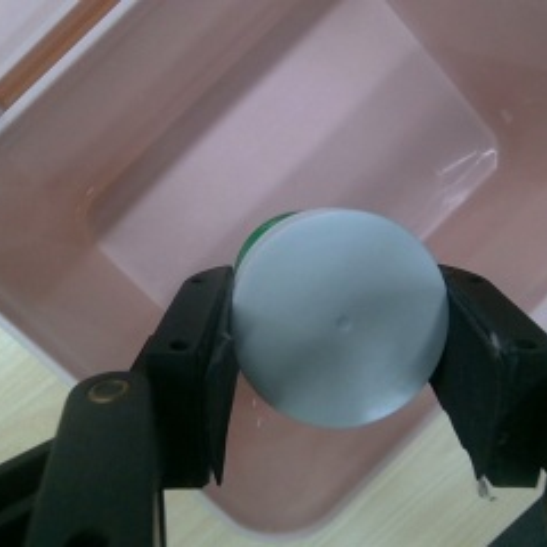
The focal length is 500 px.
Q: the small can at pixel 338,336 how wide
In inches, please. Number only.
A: 1.6
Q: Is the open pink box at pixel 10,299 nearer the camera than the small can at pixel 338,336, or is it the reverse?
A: small can
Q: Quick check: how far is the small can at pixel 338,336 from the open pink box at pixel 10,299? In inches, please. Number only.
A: 4.5
